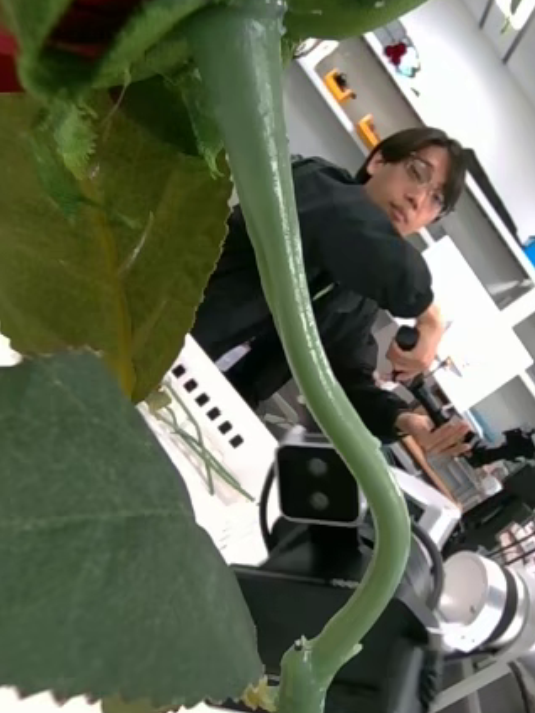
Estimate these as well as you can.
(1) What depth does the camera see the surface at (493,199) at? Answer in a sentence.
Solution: The surface at (493,199) sits about 456 cm away.
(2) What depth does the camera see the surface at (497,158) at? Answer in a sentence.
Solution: The surface at (497,158) sits about 479 cm away.
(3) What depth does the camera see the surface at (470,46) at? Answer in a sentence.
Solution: The surface at (470,46) sits about 478 cm away.
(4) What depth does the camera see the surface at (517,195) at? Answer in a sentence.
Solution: The surface at (517,195) sits about 477 cm away.
